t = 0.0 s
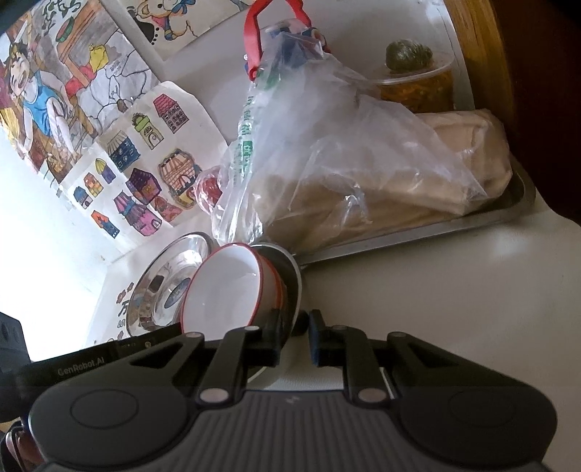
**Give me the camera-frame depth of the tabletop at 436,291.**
0.167 metres

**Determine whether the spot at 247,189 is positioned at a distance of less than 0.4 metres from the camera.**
Yes

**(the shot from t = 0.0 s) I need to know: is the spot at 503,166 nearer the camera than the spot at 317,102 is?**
Yes

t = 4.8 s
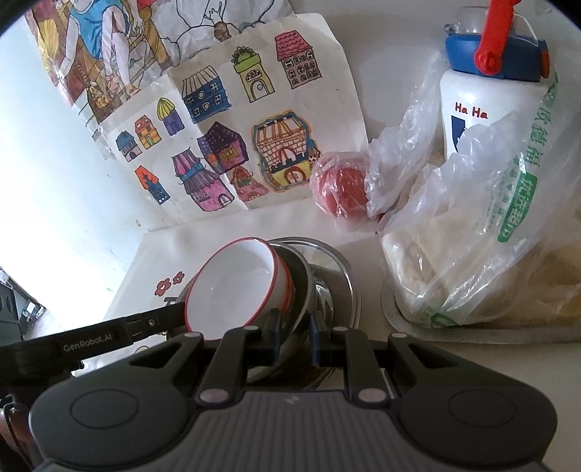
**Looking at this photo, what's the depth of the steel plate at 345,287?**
0.206 metres

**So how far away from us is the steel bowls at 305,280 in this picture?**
0.162 metres

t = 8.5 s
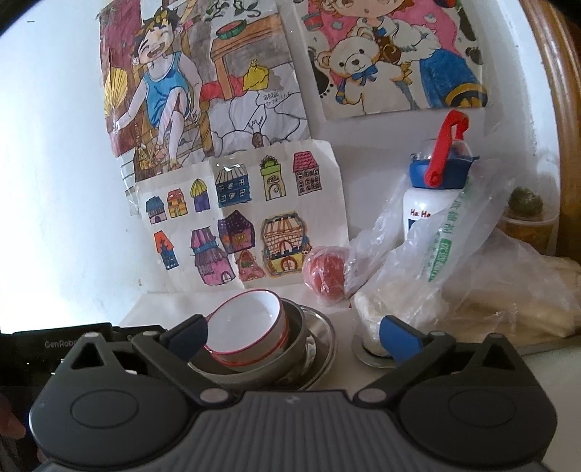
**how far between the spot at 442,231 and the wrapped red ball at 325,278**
0.176 metres

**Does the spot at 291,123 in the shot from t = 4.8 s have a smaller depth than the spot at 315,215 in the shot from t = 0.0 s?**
No

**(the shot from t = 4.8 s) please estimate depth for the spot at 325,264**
0.232 metres

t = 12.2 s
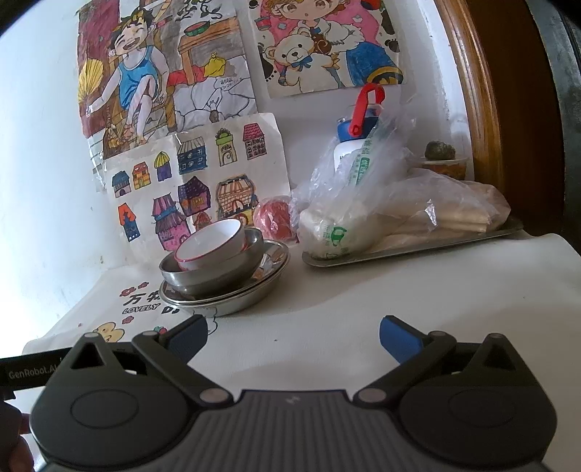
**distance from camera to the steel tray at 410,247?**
0.288 metres

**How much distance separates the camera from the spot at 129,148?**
0.439 metres

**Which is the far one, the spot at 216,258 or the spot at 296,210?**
The spot at 296,210

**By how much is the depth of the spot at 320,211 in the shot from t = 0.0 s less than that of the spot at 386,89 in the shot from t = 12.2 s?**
0.203 metres

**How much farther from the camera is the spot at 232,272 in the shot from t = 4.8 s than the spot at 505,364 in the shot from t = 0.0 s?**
0.082 metres

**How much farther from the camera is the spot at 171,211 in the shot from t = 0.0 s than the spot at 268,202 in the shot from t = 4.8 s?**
0.086 metres

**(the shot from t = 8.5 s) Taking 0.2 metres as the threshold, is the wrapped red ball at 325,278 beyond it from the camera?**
Yes

